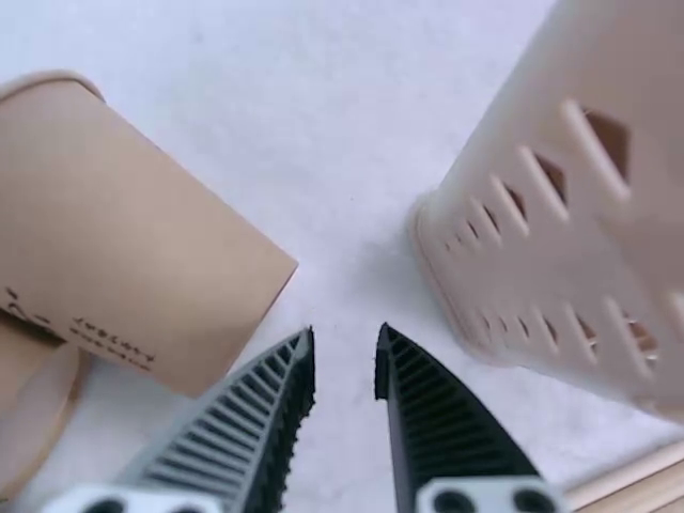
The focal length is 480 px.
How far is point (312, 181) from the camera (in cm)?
18.0
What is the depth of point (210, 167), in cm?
18.0
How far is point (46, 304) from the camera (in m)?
0.124
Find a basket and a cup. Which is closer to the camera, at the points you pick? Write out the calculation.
Basket: at (565, 215), depth ≈ 8.3 cm
Cup: at (118, 266), depth ≈ 12.1 cm
Compare the depths: 8.3 < 12.1
Closer: basket
